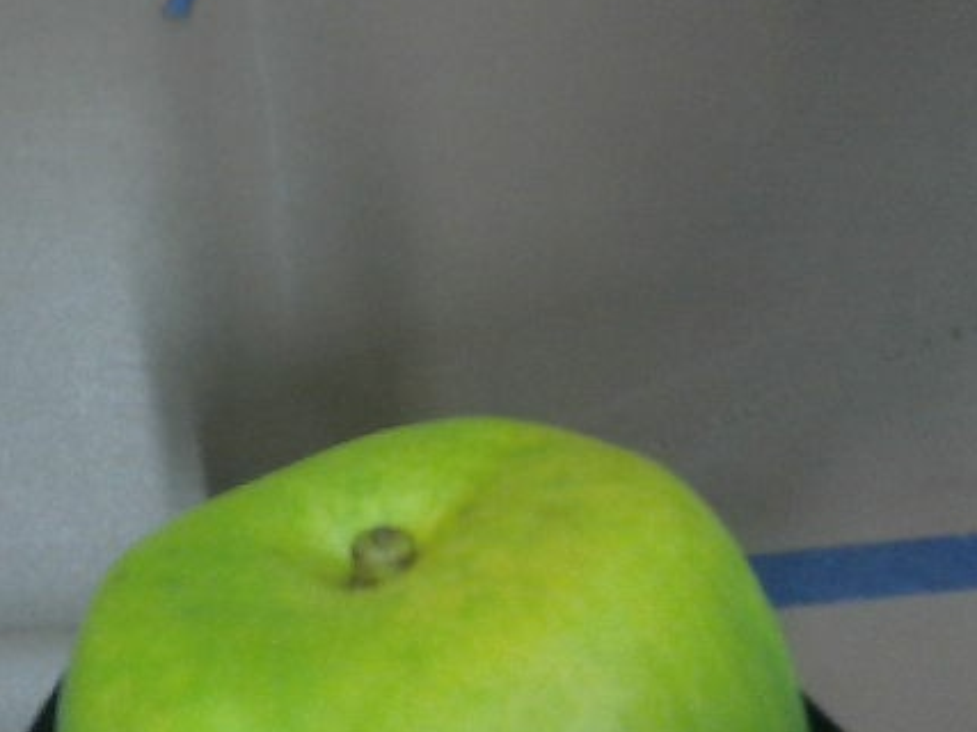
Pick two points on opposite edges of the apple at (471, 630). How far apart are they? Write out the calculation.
Physical size: about 8.2 cm
Opposite edges: (81, 630), (779, 630)
Size in the image = 779 - 81 = 698 px
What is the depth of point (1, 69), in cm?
15.9
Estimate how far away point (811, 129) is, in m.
0.156
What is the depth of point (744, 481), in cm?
16.8
